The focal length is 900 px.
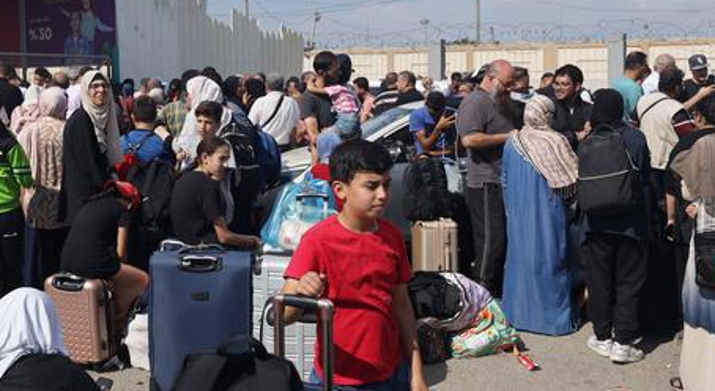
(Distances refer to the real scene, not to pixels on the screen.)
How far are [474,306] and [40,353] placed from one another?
3.72 m

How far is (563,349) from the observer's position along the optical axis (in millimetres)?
6567

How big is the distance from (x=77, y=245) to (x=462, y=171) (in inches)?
144

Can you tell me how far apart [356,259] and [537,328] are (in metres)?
3.68

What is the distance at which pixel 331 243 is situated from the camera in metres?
3.58

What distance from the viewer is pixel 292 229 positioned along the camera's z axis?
264 inches

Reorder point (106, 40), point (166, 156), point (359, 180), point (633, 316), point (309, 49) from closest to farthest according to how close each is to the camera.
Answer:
point (359, 180) → point (633, 316) → point (166, 156) → point (106, 40) → point (309, 49)

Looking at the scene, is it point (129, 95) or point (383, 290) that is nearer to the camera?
point (383, 290)

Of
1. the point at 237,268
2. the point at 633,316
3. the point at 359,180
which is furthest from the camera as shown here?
the point at 633,316

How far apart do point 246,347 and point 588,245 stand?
4.24 meters

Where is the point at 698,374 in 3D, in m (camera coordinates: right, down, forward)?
(1.94, 1.02, 5.33)

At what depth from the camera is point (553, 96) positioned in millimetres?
8785

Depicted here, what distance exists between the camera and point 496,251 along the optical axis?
7.34m

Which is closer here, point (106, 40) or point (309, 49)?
point (106, 40)

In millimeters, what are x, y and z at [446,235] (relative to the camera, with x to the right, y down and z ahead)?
(678, 308, 7009)

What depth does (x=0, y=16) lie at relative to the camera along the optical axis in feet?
85.0

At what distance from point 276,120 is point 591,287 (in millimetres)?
4351

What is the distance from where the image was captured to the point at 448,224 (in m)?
7.04

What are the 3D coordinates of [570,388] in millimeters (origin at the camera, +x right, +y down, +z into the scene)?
(1327, 1205, 5772)

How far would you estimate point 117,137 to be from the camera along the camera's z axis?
7017 mm

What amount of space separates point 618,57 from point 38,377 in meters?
16.2

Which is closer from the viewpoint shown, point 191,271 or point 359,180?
point 359,180

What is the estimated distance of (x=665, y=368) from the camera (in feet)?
20.3
